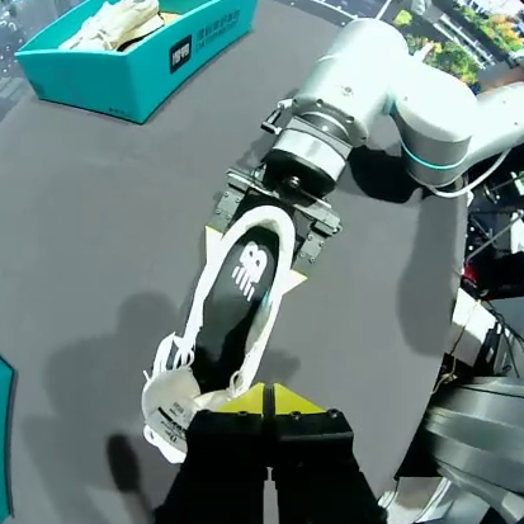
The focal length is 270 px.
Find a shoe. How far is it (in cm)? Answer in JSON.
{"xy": [207, 366], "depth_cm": 27.6}
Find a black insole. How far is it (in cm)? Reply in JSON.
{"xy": [246, 275], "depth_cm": 28.7}
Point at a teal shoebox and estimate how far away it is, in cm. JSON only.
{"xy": [126, 83], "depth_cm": 22.2}
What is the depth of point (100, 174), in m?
0.29
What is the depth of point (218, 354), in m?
0.28
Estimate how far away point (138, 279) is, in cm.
29.2
